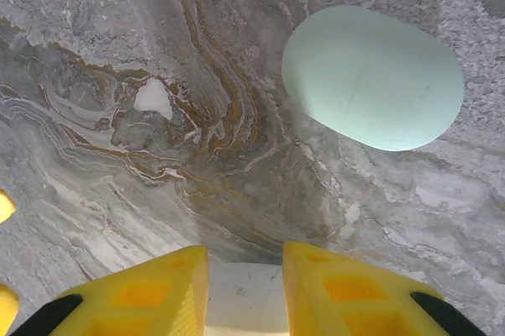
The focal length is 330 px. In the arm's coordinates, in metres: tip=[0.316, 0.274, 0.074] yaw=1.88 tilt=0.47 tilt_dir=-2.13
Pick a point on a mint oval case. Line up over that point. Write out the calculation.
Mint oval case: pixel (372, 75)
Where the gripper would land: (284, 203)
Gap right in the picture: about 0.035 m
Gap up in the picture: about 0.053 m
Picture right, in the arm's axes = (cos(yaw), sin(yaw)) = (cos(1.88), sin(1.88)) = (-0.304, 0.953)
Picture up, in the arm's axes = (-sin(yaw), cos(yaw)) = (-0.953, -0.304)
Move = gap right * picture right + gap up * picture up = 0.035 * (-0.304, 0.953) + 0.053 * (-0.953, -0.304) = (-0.061, 0.017) m
Target = tip + move = (0.316, 0.274) + (-0.061, 0.017) = (0.255, 0.291) m
Length of the move = sqrt((-0.061)^2 + 0.017^2) = 0.063 m
Lined up to begin with (within 0.02 m)? 0.063 >= 0.02, so no
